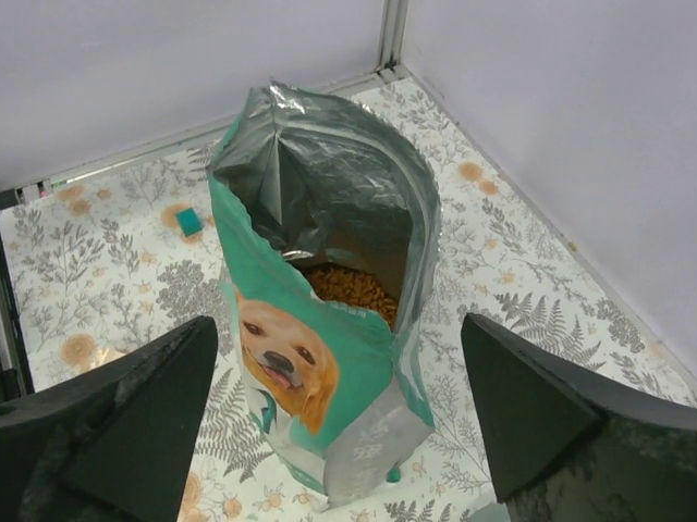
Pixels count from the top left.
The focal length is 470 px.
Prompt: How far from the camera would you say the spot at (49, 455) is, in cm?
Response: 6.5 cm

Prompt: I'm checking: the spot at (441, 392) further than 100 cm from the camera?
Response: nope

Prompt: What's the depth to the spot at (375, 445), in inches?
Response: 12.5 in

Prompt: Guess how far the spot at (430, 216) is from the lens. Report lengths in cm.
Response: 21.9 cm

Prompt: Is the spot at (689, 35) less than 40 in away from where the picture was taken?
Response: yep

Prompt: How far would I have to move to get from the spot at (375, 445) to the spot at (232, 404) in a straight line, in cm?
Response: 27.1 cm

